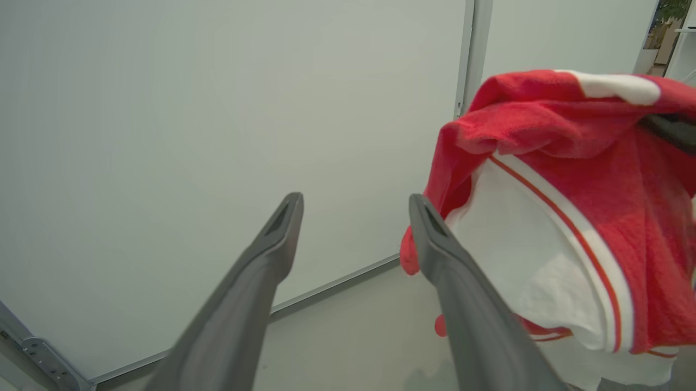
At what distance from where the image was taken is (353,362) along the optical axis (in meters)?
0.563

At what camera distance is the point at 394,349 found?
0.588 meters

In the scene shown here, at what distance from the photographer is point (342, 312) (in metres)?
0.665

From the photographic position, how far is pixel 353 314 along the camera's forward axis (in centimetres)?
66.4

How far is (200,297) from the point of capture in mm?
541

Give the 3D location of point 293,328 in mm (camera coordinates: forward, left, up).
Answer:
(623, 132, -287)

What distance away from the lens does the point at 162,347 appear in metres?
0.554

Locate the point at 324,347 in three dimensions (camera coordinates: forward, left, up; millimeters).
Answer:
(588, 57, -314)

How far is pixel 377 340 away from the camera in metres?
0.607

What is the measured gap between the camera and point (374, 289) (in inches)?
28.78

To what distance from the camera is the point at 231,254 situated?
530 mm
